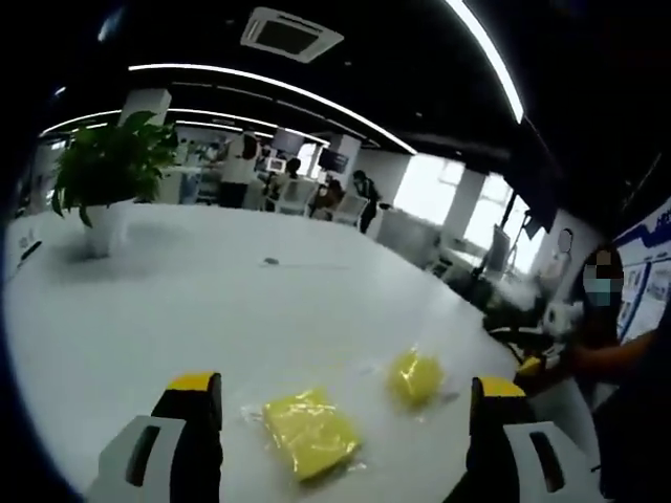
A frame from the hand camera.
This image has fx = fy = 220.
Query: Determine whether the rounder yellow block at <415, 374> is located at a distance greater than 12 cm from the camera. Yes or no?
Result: Yes
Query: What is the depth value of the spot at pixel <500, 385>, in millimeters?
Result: Close to 79 mm.
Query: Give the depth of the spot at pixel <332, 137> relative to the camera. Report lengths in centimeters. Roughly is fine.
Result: It's about 582 cm away.
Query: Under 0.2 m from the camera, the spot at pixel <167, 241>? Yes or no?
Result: No
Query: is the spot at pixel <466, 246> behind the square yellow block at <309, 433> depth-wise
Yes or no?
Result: Yes
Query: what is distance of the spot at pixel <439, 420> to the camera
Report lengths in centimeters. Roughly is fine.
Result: It's 25 cm away.
